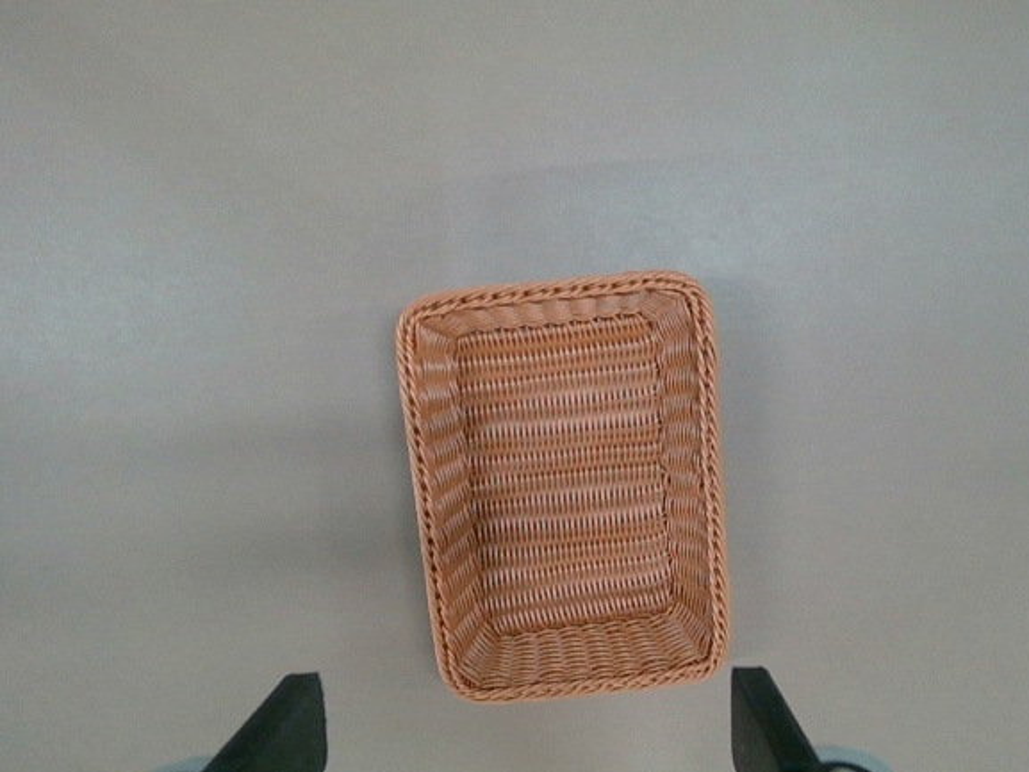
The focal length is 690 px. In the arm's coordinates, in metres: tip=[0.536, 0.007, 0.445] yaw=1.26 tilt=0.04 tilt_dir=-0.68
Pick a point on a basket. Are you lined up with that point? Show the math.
Basket: at (560, 400)
Going straight down, the gripper lands at: (564, 421)
Offset right in the image ≈ -0.004 m
Offset up in the image ≈ 0.019 m
Image right, in the arm's axes = (cos(yaw), sin(yaw)) = (cos(1.26), sin(1.26)) = (0.306, 0.952)
Image up, in the arm's axes = (-sin(yaw), cos(yaw)) = (-0.952, 0.306)
Move = offset right · image right + offset up · image up = -0.004 · (0.306, 0.952) + 0.019 · (-0.952, 0.306) = (-0.019, 0.002) m
Goal = tip + move = (0.536, 0.007) + (-0.019, 0.002) = (0.517, 0.009) m
Distance to move = √((-0.019)² + 0.002²) = 0.019 m
Lined up (within 0.02 m)? 0.019 < 0.02, so yes
